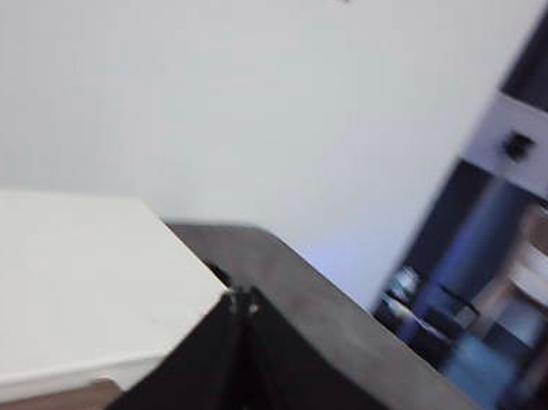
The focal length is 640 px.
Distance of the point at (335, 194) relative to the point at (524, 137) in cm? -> about 59.9 cm
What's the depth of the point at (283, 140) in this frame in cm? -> about 112.8 cm
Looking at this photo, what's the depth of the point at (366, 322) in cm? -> about 106.7 cm
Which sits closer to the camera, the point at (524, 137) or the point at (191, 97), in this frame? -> the point at (191, 97)
